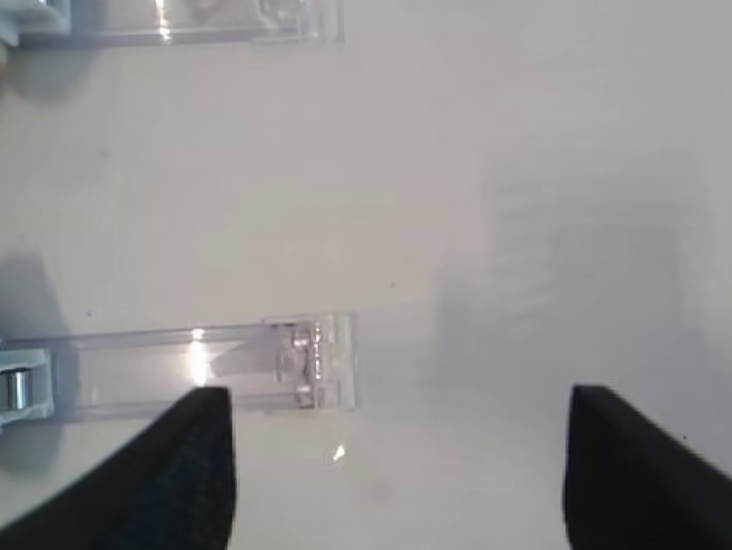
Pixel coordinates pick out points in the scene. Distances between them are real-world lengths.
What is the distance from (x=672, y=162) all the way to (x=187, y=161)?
19.5 centimetres

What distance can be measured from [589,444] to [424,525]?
210 mm

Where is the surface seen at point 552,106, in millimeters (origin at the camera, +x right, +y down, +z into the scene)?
(75, -68, 305)

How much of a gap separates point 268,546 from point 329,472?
3.7 cm

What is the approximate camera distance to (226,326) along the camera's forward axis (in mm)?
307

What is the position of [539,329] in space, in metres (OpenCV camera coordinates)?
(0.070, 0.022, 0.303)

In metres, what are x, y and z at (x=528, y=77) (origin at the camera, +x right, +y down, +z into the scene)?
(0.066, -0.080, 0.306)

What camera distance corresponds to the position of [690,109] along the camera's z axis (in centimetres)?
30.4

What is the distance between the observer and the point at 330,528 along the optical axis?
0.997 ft

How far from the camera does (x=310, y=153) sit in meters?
0.308

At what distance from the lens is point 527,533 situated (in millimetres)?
302

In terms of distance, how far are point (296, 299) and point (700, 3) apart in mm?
202

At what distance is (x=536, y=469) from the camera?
0.302 meters

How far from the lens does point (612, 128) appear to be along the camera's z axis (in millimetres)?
304

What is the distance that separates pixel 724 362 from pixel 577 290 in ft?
0.216

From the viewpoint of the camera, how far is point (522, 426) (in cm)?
30.3

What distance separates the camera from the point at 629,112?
0.999 feet

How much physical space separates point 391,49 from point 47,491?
0.730 ft
